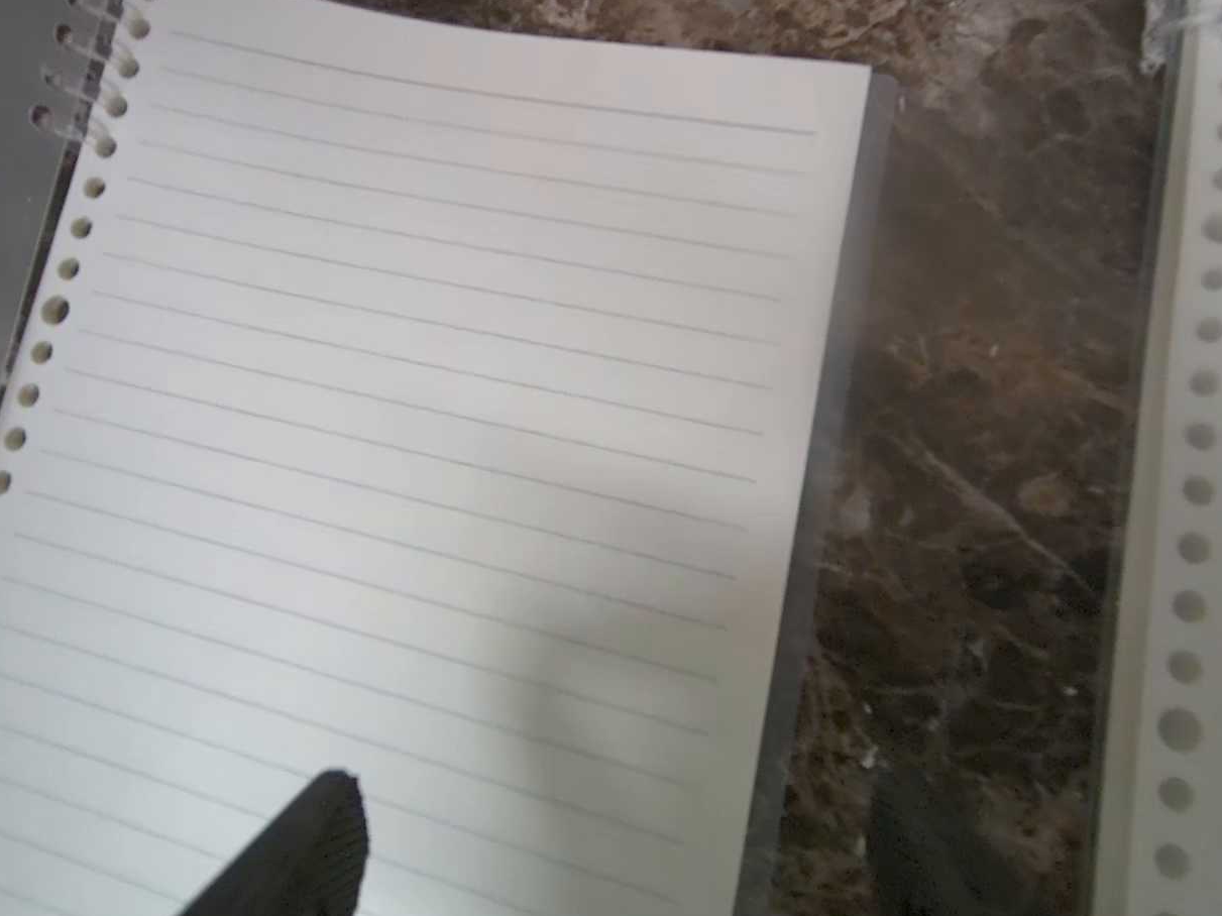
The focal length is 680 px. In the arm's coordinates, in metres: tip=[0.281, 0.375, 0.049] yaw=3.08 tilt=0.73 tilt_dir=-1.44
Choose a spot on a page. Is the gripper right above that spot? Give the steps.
Page: pixel (380, 516)
Spot straight below the gripper: (646, 754)
Error right in the image ~ -0.056 m
Error up in the image ~ 0.042 m
Image right, in the arm's axes = (cos(yaw), sin(yaw)) = (cos(3.08), sin(3.08)) = (-0.998, 0.062)
Image up, in the arm's axes = (-sin(yaw), cos(yaw)) = (-0.062, -0.998)
Move = error right * image right + error up * image up = -0.056 * (-0.998, 0.062) + 0.042 * (-0.062, -0.998) = (0.053, -0.045) m
Goal = tip + move = (0.281, 0.375) + (0.053, -0.045) = (0.334, 0.330) m
Length of the move = sqrt(0.053**2 + (-0.045)**2) = 0.070 m
Lined up (within 0.02 m)? 0.070 >= 0.02, so no
